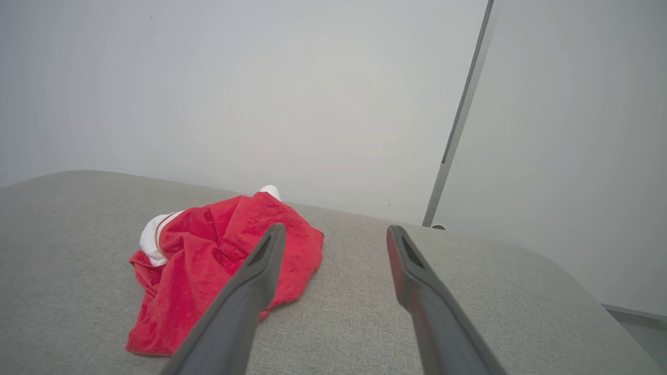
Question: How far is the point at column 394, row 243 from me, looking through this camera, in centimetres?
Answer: around 9.5 cm

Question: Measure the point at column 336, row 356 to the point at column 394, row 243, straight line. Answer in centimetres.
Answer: around 18.8 cm

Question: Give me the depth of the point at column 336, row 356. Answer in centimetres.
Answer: around 22.9 cm

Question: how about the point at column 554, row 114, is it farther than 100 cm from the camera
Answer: nope

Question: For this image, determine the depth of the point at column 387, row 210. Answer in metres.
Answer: around 0.716 m

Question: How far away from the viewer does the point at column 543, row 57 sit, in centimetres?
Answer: around 55.4 cm

